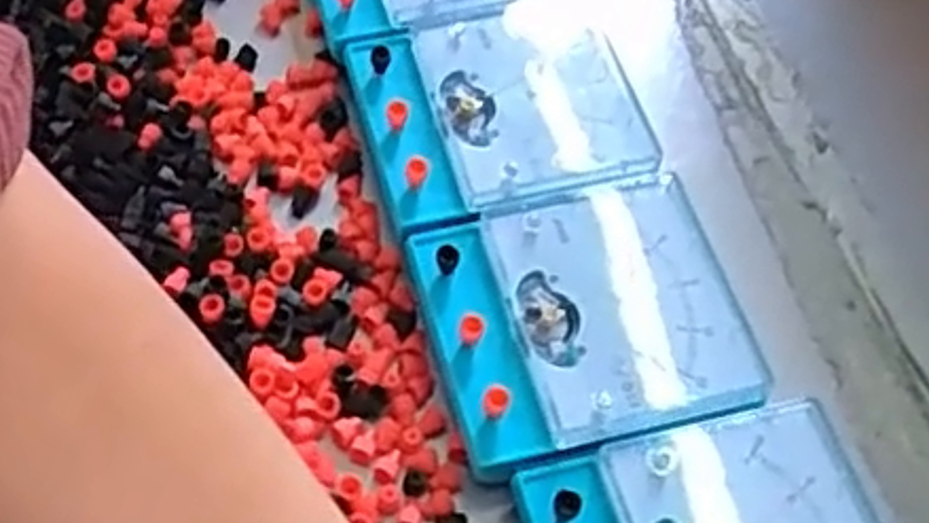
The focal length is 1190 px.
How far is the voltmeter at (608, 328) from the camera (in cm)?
47.1
